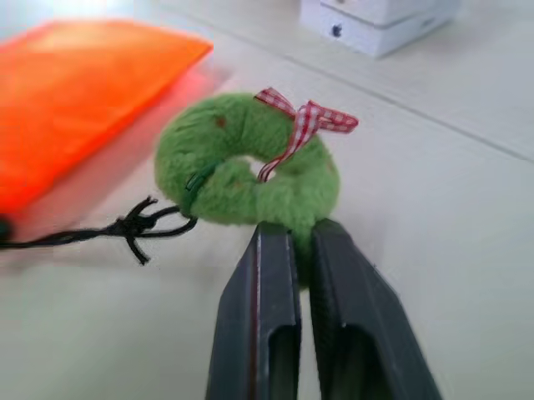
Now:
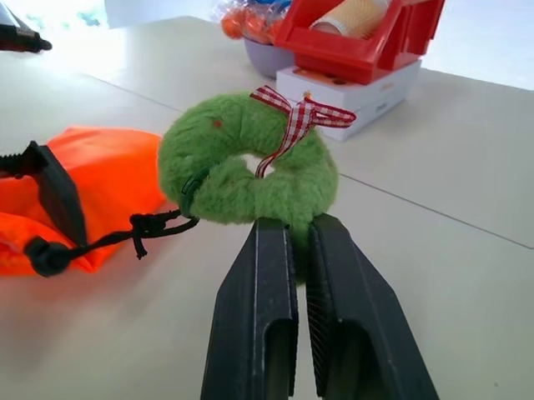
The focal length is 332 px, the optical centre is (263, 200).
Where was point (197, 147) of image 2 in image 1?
moved
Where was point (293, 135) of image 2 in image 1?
moved
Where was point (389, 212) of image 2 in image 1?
[433, 142]
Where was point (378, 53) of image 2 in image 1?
out of view
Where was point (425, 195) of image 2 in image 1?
[477, 127]
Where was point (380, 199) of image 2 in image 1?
[423, 127]
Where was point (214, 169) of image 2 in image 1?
moved
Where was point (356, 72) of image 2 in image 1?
out of view
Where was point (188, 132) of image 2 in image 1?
moved
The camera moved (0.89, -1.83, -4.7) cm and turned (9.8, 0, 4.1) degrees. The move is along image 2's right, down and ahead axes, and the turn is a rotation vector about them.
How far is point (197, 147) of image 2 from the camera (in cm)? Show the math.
Match in image 1: it moved, so can't triangulate
Estimated depth ~ 10.3 cm
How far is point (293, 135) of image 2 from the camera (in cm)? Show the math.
Match in image 1: it moved, so can't triangulate
Estimated depth ~ 10.1 cm
